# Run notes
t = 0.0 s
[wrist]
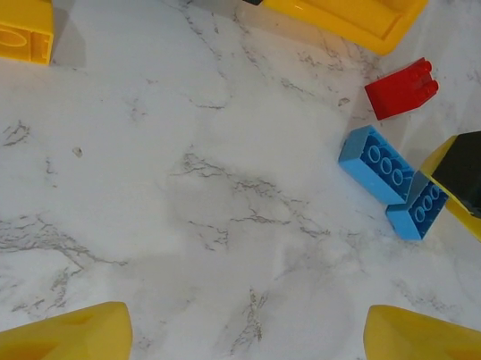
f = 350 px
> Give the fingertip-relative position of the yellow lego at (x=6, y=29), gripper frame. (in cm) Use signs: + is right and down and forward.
-9.8, -6.8, 8.7
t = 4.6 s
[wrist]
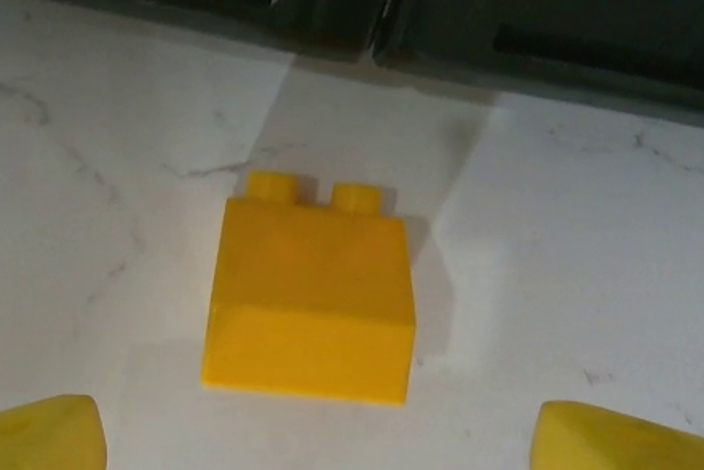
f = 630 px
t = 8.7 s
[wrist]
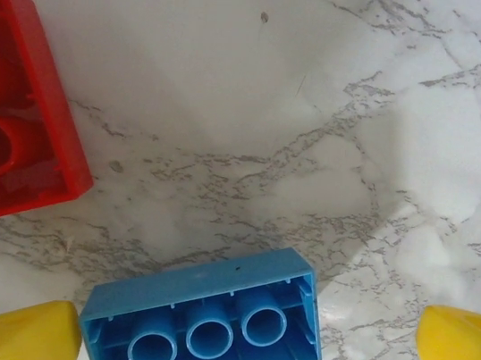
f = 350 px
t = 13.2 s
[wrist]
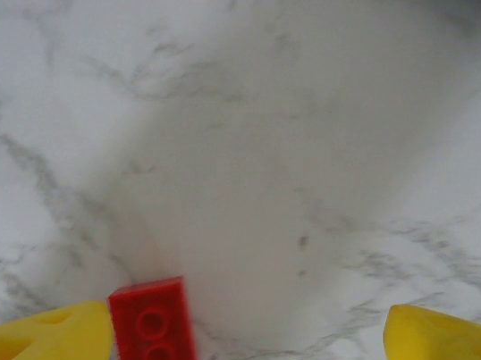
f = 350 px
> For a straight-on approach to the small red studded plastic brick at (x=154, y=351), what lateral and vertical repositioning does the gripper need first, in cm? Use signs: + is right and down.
-4.1, 5.4
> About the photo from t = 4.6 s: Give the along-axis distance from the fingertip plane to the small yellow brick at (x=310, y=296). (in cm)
1.0
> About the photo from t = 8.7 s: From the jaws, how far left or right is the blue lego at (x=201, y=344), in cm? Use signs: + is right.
-1.3
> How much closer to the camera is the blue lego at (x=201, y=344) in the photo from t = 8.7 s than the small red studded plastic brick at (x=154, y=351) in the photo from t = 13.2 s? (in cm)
5.2
